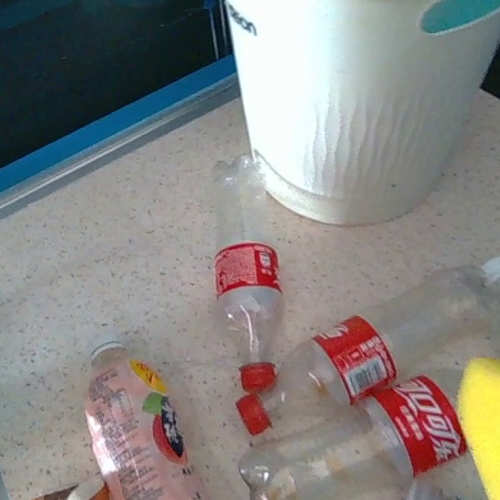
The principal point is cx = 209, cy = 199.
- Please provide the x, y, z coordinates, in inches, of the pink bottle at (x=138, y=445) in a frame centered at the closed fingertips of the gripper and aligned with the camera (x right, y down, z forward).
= -2.1, 5.9, 10.9
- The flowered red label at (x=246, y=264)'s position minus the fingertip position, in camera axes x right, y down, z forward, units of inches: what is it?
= 1.3, 1.0, 14.6
